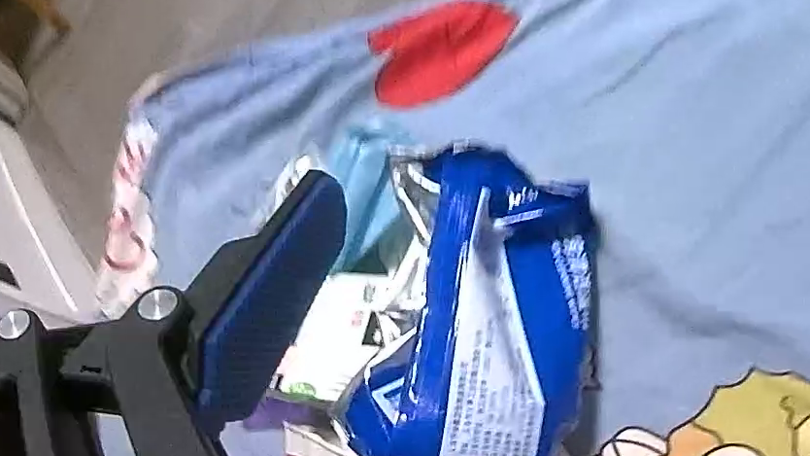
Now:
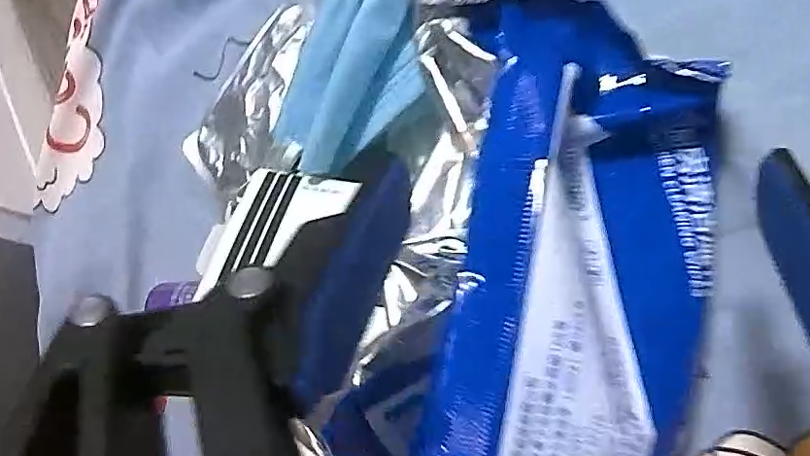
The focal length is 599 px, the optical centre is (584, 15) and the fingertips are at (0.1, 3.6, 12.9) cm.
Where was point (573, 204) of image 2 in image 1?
[490, 272]
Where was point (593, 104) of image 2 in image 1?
[505, 212]
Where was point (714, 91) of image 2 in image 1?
[581, 201]
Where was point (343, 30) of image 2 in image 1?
[345, 176]
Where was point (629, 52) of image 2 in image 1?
[524, 180]
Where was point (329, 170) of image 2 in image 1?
[342, 267]
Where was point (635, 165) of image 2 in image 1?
[536, 249]
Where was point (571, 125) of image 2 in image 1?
[487, 225]
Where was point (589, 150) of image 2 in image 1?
[504, 241]
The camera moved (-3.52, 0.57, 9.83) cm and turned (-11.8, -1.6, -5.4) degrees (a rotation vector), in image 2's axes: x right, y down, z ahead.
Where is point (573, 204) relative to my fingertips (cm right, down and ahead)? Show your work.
In image 1: (490, 272)
Lens distortion: too large to triangulate
Depth by eye: about 13.4 cm
Right of the camera: about -0.3 cm
Down from the camera: about 4.4 cm
From the fingertips = (right, down, depth) - fingertips = (-0.3, 4.4, 13.4) - (0.1, 3.6, 12.9) = (-0.4, 0.8, 0.5) cm
Between the fingers? yes
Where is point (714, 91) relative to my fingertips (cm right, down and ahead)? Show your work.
In image 1: (581, 201)
Lens distortion: small
With the camera's turn undone = (581, 201) rotated by (11.8, 1.6, 5.4) degrees = (586, 72)
Parallax in x = 586 - 714 = -128 px
Pixels from centre = 586 - 584 = 2 px
Depth = (focal length * move right - pixels from centre * move ahead) / parallax = (599 * (-3.52) - 2 * 9.83) / (-128) = (-2108.48 - 19.66) / (-128) = -2128.14 / (-128) = 16.6 cm
Right of the camera = (x - centre x) * depth / focal length = (714 - 584) * 16.6 / 599 = 3.6 cm
Down from the camera = (y - centre y) * depth / focal length = (91 - 15) * 16.6 / 599 = 2.1 cm
From the fingertips = (right, down, depth) - fingertips = (3.6, 2.1, 16.6) - (0.1, 3.6, 12.9) = (3.5, -1.5, 3.7) cm
Between the fingers? no
